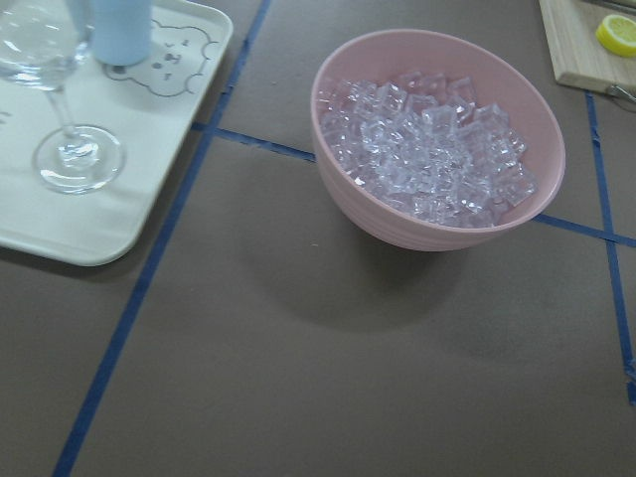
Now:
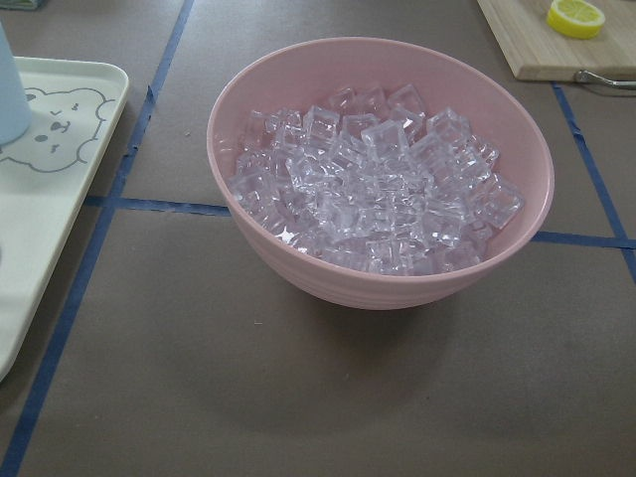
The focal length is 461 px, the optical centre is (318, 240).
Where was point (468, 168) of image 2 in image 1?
[500, 155]
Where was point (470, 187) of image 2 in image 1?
[498, 170]
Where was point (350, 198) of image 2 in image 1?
[405, 162]
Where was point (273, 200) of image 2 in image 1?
[348, 153]
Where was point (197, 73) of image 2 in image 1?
[285, 29]
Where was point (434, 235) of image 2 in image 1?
[463, 201]
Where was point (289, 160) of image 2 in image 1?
[364, 123]
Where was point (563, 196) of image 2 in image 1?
[571, 191]
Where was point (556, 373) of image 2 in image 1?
[532, 322]
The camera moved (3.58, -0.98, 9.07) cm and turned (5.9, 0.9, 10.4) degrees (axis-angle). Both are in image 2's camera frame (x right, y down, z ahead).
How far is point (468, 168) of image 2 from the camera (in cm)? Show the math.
Same point in image 1: (500, 155)
Lens distortion: small
Corrected for the turn = (500, 155) rotated by (-5.9, -0.9, -10.4) degrees = (475, 174)
Parallax in x = 475 - 468 = 7 px, too small to triangulate
Estimated depth ≈ 29.8 cm
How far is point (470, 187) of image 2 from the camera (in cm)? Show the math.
Same point in image 1: (498, 170)
Lens distortion: small
Corrected for the turn = (498, 170) rotated by (-5.9, -0.9, -10.4) degrees = (476, 188)
Parallax in x = 476 - 470 = 6 px, too small to triangulate
Estimated depth ≈ 29.8 cm
